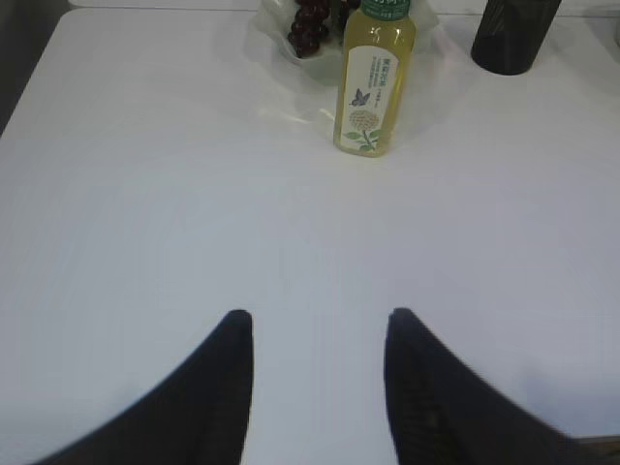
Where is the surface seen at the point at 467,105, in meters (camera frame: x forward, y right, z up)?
(0.571, 0.187, 0.133)

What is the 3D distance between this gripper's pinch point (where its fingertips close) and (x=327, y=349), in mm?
266

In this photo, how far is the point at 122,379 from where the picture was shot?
35.6 cm

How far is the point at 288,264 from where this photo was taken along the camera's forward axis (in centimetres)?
42.3

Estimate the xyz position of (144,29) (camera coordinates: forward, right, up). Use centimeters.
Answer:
(64.7, -22.3, 25.2)

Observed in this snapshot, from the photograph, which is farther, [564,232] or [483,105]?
[483,105]

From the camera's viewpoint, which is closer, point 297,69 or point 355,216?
point 355,216

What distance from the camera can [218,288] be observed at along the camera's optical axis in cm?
40.6

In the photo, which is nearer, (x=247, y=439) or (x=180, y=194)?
(x=247, y=439)

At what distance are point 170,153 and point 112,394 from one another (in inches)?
9.83

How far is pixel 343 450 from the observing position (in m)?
0.33

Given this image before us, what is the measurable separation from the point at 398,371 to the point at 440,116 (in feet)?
1.62

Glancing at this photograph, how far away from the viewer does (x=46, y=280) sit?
40.5 cm

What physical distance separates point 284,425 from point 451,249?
214 millimetres

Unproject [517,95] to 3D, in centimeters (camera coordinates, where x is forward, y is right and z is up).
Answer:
(58.5, 25.3, 14.8)

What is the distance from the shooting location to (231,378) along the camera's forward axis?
0.09 meters

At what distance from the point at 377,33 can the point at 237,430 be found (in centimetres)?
36.0

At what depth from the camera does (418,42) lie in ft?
2.07

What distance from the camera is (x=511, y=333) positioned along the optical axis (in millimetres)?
389

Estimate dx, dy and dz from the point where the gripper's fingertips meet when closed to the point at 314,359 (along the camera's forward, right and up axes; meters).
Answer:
(0.250, 0.001, -0.079)

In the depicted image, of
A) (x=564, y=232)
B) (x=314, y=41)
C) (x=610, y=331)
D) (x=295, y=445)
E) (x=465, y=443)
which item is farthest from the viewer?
(x=314, y=41)

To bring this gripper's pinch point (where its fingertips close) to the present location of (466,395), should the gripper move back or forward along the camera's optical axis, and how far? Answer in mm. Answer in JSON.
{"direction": "back", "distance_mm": 41}

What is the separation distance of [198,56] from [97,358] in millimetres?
400

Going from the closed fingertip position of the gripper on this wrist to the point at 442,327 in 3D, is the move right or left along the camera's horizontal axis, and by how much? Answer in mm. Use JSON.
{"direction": "right", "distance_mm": 105}

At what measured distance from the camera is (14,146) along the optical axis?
1.645ft

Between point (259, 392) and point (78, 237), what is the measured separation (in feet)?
0.72

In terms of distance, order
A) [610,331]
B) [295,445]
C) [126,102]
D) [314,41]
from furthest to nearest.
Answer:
1. [314,41]
2. [126,102]
3. [610,331]
4. [295,445]
